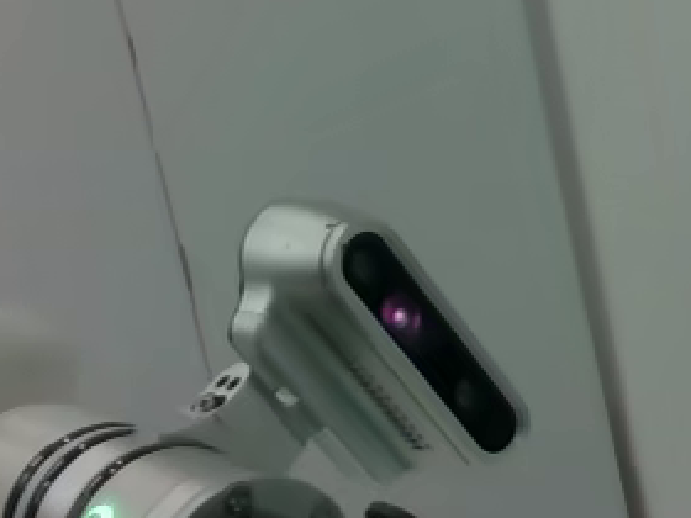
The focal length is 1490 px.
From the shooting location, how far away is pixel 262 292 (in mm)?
457

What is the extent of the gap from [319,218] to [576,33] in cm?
79.6

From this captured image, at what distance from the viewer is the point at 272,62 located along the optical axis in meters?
1.39

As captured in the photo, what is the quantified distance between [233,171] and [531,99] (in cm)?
28.4

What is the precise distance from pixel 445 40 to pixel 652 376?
37.3 centimetres

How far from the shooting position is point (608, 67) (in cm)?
114.5

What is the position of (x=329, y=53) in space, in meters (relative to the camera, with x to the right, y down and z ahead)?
(-0.014, -0.189, 1.381)

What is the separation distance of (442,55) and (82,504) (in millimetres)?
1006

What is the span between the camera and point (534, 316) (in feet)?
4.59

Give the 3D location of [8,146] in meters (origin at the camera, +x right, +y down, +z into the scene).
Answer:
(-0.306, -0.103, 1.410)

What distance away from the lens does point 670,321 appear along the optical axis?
1.15 m

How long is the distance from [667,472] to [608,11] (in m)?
0.40

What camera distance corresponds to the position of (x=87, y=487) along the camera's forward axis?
0.42 metres

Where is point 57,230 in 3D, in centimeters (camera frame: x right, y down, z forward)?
(-26.3, -2.6, 141.6)

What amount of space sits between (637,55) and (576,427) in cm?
45.4

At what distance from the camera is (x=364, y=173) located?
1.39 m

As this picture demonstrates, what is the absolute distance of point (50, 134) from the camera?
4.614 ft

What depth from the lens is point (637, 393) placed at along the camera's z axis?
49.73 inches
